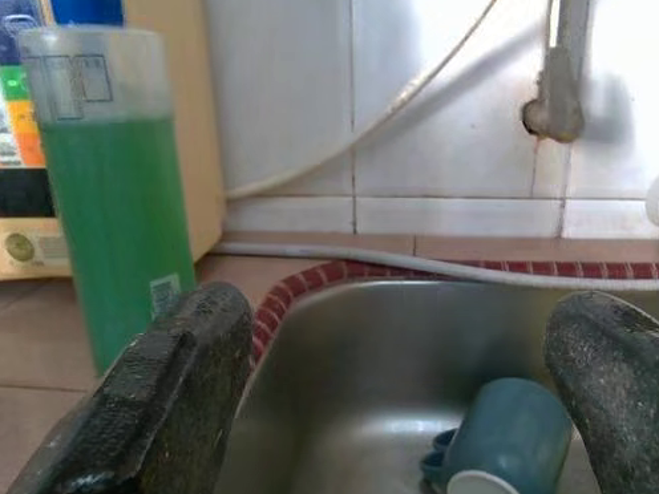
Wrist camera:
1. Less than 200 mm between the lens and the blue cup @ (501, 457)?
no
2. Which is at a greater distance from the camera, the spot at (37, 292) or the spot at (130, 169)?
spot at (37, 292)
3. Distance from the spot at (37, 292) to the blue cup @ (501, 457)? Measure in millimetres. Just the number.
342
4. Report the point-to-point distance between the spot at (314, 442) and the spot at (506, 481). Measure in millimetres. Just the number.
145
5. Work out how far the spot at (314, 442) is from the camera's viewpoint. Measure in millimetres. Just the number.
405
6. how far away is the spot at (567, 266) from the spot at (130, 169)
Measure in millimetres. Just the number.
329
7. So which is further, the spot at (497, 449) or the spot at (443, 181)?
spot at (443, 181)
